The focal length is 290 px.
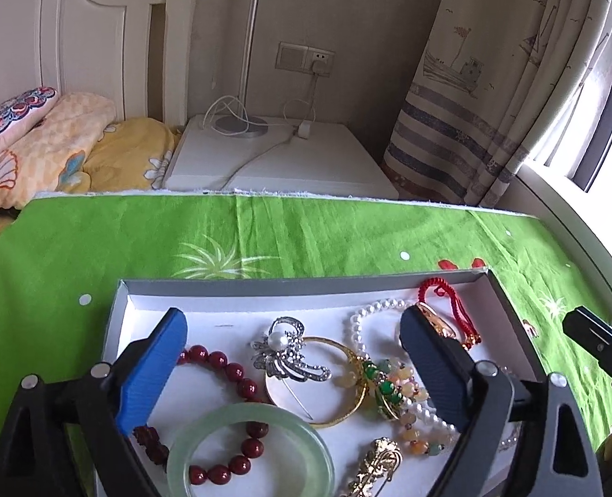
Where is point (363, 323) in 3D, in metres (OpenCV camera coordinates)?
(0.041, 0.053, 0.195)

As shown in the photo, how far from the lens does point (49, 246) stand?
0.174 meters

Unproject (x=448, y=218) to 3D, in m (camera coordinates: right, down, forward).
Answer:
(0.180, -0.036, 0.328)

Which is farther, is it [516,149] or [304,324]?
[516,149]

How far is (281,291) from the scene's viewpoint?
179mm

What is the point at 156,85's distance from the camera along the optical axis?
65.7cm

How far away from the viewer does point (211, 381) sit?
0.144m

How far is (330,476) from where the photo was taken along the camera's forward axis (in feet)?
0.340

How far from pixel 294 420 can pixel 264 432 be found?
20 millimetres

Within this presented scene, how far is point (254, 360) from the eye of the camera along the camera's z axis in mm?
159

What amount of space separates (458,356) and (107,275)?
221 mm

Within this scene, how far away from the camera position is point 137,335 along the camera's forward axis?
0.144 m

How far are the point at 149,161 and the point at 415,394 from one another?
661 mm

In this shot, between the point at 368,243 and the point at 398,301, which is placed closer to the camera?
the point at 398,301

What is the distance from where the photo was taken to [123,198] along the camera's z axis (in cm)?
23.6

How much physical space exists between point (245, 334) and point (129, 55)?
85.2 cm

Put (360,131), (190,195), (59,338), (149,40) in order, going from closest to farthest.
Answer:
1. (59,338)
2. (190,195)
3. (149,40)
4. (360,131)

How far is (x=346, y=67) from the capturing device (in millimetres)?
770

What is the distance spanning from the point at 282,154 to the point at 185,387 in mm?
606

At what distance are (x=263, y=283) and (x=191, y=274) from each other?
0.209ft

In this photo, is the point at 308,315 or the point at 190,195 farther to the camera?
the point at 190,195

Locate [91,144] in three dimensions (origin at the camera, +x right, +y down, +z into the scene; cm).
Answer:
(-52.9, -25.1, 52.6)

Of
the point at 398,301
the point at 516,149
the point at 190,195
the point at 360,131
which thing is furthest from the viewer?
the point at 360,131
